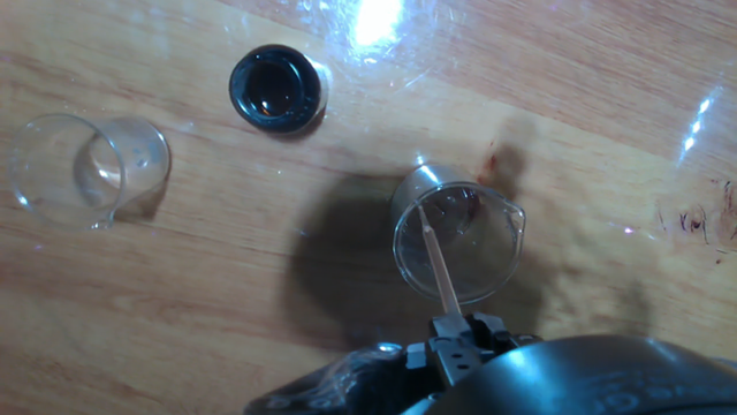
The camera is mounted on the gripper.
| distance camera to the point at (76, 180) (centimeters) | 41 |
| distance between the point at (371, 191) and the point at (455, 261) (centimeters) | 9 |
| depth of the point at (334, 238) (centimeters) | 43 |
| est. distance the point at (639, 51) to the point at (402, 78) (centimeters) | 18 |
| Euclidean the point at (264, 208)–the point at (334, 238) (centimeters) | 6 |
